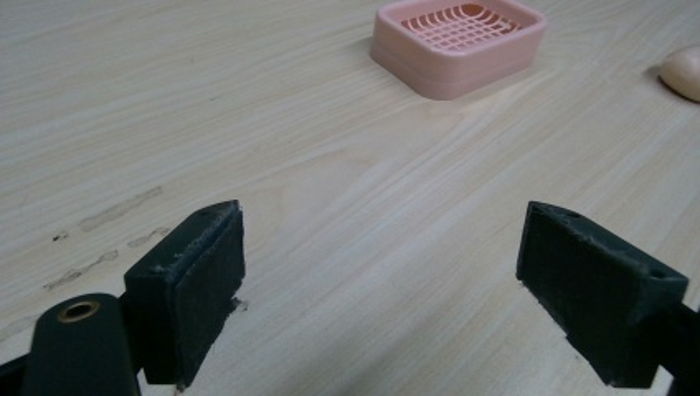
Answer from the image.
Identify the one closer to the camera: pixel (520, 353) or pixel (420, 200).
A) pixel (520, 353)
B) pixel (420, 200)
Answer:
A
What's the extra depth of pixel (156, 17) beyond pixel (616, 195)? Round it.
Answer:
4 in
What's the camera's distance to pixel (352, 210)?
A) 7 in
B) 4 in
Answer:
A
